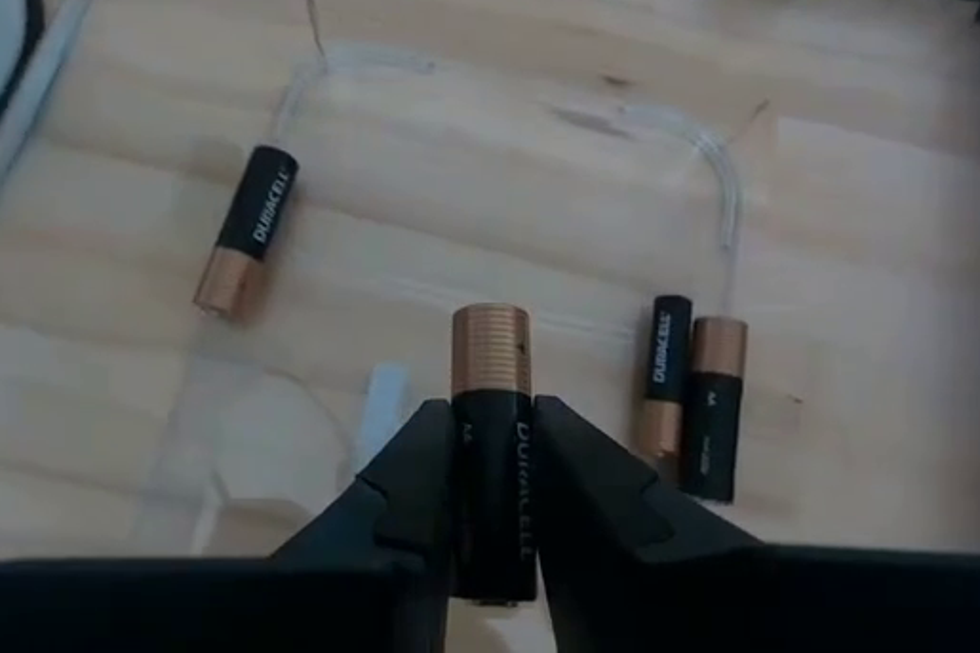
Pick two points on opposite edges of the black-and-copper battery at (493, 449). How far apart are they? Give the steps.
Real span ≈ 4.6 cm
Edges: (492, 305), (495, 604)
Apparent span = sqrt((495 - 492)^2 + (604 - 305)^2) = 299 px
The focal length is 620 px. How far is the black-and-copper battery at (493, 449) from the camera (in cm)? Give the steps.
Depth = focal length * real span / apparent span = 620 * 4.6 / 299 = 9.5 cm
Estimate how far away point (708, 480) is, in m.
0.153
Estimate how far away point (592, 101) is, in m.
0.197
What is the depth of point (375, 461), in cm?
8.0
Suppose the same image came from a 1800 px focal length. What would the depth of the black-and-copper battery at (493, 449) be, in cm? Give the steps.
Depth = focal length * real span / apparent span = 1800 * 4.6 / 299 = 27.7 cm
